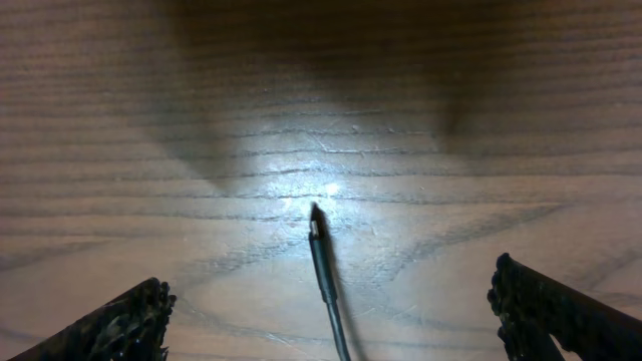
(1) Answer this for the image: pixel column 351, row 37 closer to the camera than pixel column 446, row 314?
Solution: yep
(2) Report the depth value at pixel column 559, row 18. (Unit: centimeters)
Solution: Its depth is about 10.3cm.
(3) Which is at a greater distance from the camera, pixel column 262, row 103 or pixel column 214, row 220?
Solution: Farther: pixel column 214, row 220
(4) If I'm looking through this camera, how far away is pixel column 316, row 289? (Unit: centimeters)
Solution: Maybe 15.1cm.
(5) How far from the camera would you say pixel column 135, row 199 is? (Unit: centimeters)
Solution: Its depth is about 13.4cm.
